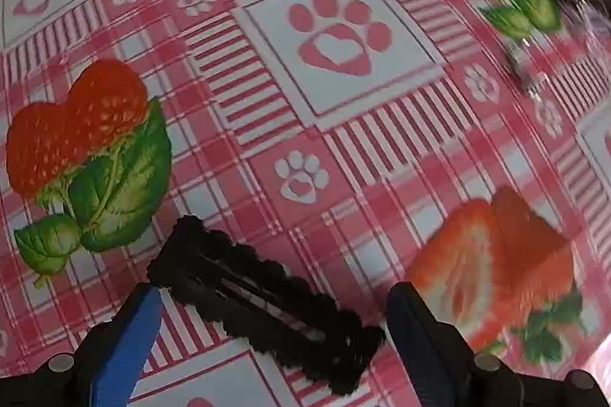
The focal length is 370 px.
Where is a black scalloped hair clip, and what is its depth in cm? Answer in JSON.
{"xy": [265, 303], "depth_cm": 11.7}
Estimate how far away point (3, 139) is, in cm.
14.1
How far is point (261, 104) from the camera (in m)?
0.140
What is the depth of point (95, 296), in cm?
12.4
